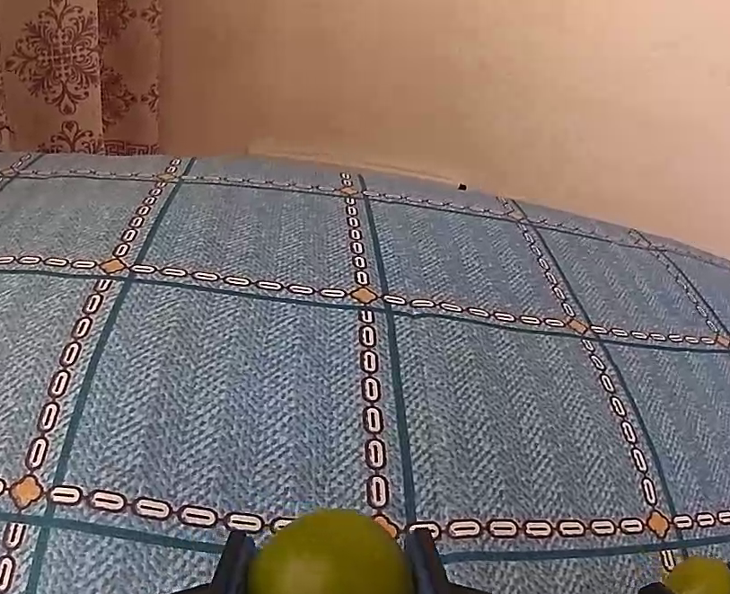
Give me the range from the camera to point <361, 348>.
25.2 centimetres
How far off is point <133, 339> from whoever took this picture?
22.4 centimetres
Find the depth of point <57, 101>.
55.9 centimetres
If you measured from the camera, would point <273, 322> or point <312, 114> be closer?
Point <273, 322>
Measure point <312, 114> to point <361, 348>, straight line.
83.4 centimetres
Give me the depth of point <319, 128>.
101.1 centimetres
